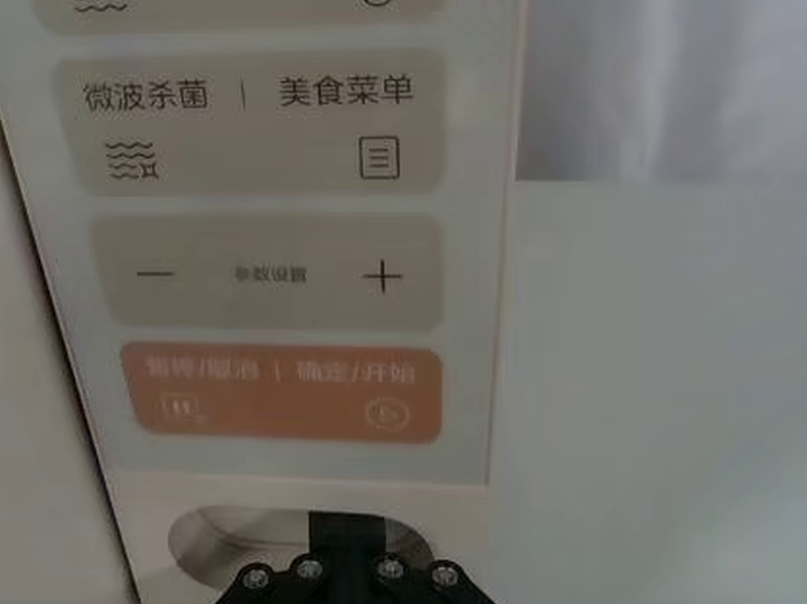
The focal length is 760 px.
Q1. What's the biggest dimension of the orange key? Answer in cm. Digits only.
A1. 5.8

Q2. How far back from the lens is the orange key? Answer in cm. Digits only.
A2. 13.9

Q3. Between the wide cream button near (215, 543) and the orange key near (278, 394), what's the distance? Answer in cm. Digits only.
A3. 5.0

